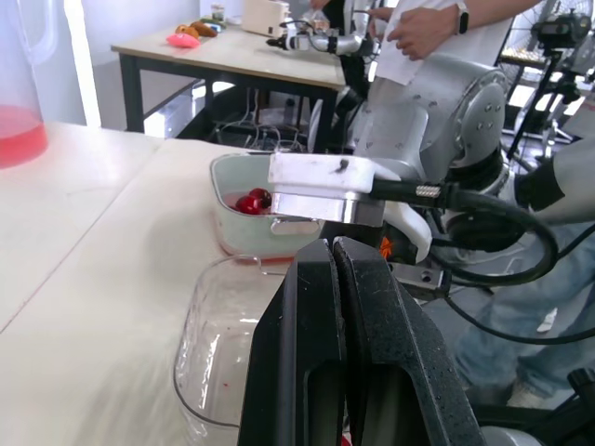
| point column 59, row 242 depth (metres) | 0.408 |
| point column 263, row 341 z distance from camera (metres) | 0.065 |
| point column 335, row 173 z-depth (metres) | 0.131 |
